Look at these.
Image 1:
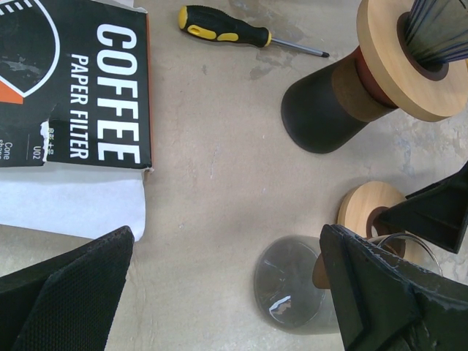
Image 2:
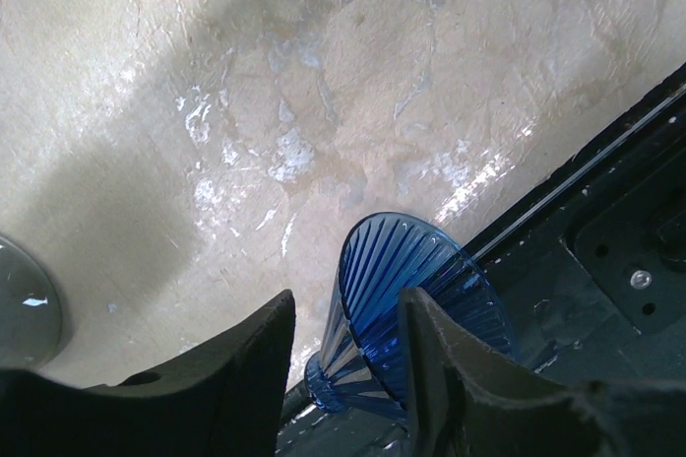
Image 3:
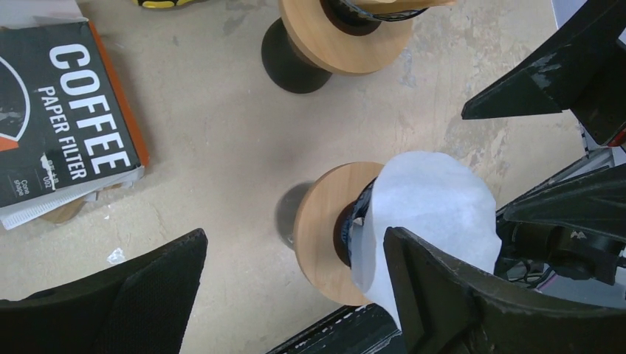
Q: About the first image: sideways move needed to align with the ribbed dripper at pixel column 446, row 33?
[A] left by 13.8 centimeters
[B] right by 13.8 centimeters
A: [B]
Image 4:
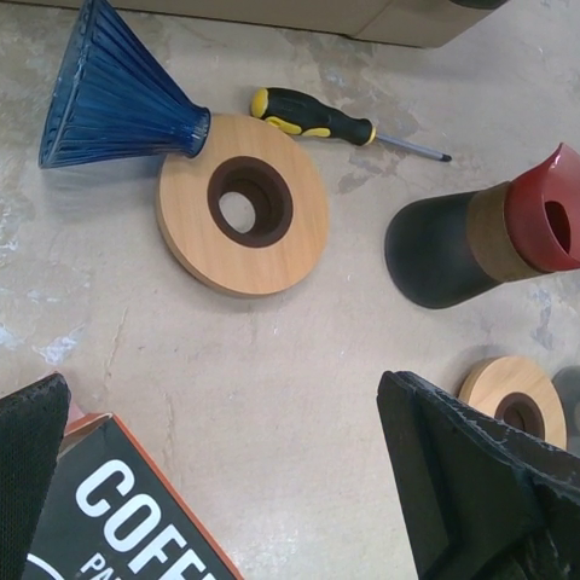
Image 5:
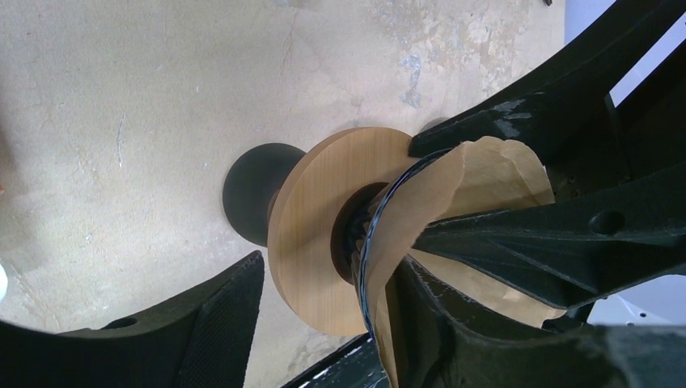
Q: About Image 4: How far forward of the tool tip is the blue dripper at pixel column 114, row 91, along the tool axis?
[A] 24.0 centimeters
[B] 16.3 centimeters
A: [B]
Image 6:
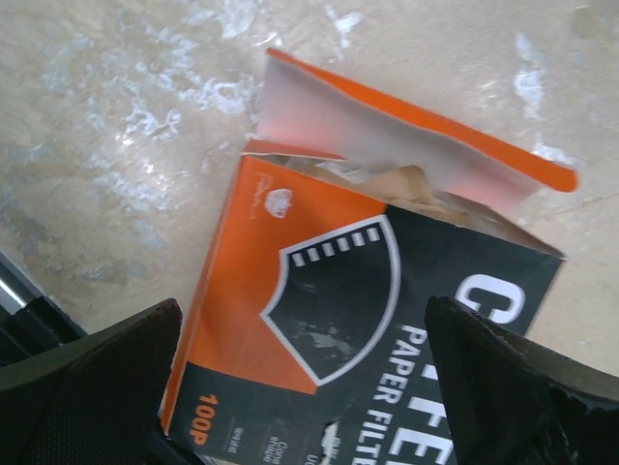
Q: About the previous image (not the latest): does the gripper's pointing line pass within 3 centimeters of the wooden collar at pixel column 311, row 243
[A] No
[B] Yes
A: [B]
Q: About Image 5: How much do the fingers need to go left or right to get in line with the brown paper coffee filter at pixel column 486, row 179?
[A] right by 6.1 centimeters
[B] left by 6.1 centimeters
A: [A]
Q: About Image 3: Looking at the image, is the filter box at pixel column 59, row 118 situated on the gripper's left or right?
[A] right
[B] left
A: [B]
